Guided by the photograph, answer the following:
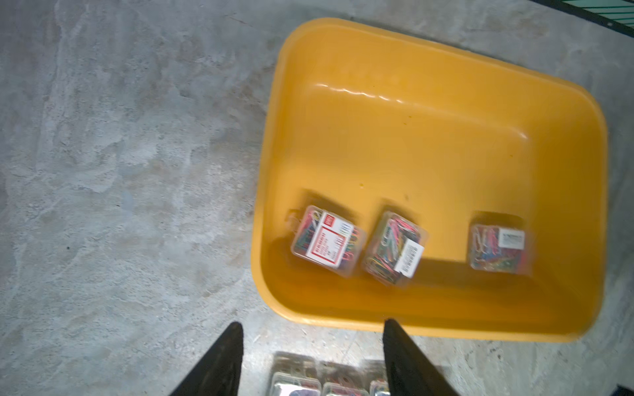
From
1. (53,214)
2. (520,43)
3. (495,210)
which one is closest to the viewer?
(53,214)

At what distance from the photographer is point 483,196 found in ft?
0.939

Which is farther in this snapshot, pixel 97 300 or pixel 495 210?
pixel 495 210

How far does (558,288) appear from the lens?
0.252 m

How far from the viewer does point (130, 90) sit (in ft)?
0.765

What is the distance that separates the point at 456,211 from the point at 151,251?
353 mm

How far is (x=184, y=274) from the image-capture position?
0.764ft

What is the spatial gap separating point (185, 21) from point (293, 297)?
0.976 feet

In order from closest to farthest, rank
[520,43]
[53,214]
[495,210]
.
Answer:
[53,214] → [495,210] → [520,43]

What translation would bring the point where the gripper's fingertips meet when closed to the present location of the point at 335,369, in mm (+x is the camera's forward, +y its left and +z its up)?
(157, -26, -127)

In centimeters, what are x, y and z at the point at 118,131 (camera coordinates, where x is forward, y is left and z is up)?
(23.0, 20.1, 6.9)

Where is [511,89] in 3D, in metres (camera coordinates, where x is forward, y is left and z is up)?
(0.242, -0.217, 0.115)

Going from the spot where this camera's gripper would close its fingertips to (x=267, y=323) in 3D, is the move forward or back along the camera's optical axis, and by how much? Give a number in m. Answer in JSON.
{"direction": "forward", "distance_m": 0.148}

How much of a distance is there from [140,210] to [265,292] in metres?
0.163

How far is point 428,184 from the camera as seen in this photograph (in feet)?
0.905

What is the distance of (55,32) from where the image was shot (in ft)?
0.740

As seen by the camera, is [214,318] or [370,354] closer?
[214,318]

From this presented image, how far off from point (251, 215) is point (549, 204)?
0.367m

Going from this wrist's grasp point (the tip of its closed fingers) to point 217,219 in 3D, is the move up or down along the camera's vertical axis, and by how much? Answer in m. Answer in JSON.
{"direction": "up", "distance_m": 0.033}

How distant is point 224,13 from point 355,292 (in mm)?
328

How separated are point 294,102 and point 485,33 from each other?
28.4 cm

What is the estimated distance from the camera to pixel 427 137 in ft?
0.914

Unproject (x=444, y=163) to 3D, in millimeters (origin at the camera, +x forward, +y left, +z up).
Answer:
(280, -166, 46)

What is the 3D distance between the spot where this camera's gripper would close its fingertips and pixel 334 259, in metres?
0.137

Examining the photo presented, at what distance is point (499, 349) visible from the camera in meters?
0.283

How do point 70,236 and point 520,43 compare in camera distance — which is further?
point 520,43

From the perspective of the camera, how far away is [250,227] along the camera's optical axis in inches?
9.64
